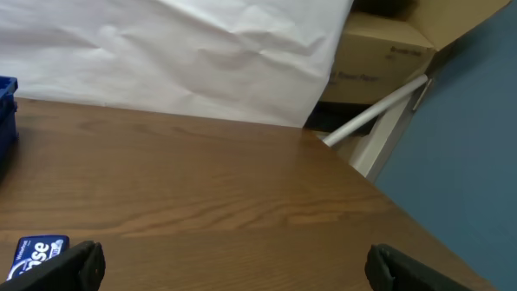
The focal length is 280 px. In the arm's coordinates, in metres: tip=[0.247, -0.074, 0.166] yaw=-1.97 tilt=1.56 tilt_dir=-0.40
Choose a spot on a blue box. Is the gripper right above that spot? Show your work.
Blue box: pixel (35, 254)
Spot straight below the gripper: below the image
Gap right in the image ≈ -0.141 m
Gap up in the image ≈ 0.095 m
Image right, in the arm's axes = (cos(yaw), sin(yaw)) = (cos(-1.97), sin(-1.97)) = (-0.389, -0.921)
Image up, in the arm's axes = (-sin(yaw), cos(yaw)) = (0.921, -0.389)
Move = gap right × image right + gap up × image up = -0.141 × (-0.389, -0.921) + 0.095 × (0.921, -0.389) = (0.142, 0.093) m
Goal = tip + move = (0.247, -0.074) + (0.142, 0.093) = (0.389, 0.019) m
Length of the move = √(0.142² + 0.093²) = 0.170 m
Lined up (within 0.02 m)? 0.170 ≥ 0.02, so no
